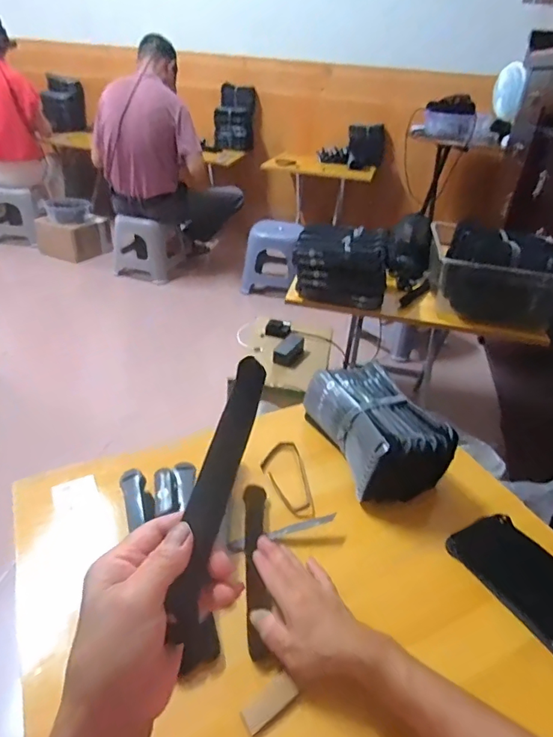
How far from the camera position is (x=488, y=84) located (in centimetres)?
221.3

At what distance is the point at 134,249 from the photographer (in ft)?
7.683

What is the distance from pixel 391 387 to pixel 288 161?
7.329 feet

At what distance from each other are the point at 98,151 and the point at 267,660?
2.190 metres

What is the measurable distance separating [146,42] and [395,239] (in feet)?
4.926

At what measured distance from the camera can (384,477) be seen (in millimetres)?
562

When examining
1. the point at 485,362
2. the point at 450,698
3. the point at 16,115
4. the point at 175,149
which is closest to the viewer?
the point at 450,698

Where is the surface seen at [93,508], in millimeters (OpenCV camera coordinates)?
(-226, 173, 574)

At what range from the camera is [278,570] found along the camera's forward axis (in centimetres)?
47.4

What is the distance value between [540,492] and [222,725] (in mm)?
874

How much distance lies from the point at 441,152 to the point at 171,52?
1.321 metres

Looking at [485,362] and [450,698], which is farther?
[485,362]

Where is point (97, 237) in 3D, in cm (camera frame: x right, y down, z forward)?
(-93.3, -68.0, 242.3)

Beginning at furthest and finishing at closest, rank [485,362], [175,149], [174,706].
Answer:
[175,149] > [485,362] > [174,706]

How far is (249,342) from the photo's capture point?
149.7 cm

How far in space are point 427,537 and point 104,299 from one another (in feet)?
7.791

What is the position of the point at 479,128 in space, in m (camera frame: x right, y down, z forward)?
(0.980, -1.153, 2.243)

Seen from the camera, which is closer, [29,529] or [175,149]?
[29,529]

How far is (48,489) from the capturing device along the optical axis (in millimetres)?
587

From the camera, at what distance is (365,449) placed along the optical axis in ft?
1.922

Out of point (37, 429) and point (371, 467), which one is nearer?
point (371, 467)

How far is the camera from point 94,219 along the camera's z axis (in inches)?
96.11

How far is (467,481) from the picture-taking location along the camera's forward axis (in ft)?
2.088
